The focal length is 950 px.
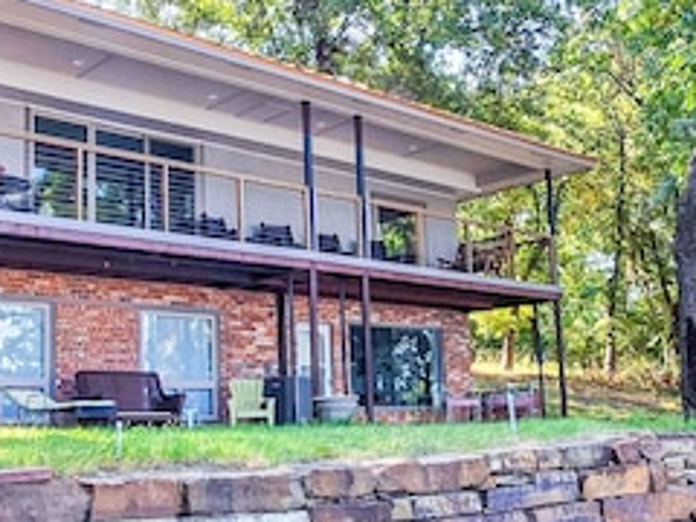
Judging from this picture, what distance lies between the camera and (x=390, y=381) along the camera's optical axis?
1522 cm

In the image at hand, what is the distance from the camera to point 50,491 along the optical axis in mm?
3563

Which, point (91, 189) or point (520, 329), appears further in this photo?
point (520, 329)

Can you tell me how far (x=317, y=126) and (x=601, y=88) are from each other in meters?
8.56

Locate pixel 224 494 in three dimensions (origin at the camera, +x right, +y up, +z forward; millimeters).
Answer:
(-533, -1009, 4045)

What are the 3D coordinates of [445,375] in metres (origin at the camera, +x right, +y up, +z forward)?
(1.62, -1.93, 15.88)

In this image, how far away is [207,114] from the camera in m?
13.2

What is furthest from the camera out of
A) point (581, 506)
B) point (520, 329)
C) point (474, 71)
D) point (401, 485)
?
point (520, 329)

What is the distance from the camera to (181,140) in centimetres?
1287

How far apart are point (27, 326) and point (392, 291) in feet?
18.0

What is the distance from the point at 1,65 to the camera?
1118cm

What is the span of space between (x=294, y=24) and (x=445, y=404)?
29.7 feet

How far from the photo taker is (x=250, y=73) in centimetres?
1125

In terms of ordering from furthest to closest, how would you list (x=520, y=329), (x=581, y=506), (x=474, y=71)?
(x=520, y=329)
(x=474, y=71)
(x=581, y=506)

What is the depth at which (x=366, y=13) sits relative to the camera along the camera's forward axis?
19.3 meters

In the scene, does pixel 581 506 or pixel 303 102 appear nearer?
pixel 581 506

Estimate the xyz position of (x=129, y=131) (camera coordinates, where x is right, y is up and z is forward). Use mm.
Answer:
(-2883, 1686, 12548)

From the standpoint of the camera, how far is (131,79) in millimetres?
11866

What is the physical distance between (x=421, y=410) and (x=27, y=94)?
753cm

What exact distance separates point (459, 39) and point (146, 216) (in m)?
9.70

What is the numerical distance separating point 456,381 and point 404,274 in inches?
158

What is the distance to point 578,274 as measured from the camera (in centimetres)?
2665

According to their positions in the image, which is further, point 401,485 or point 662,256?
point 662,256
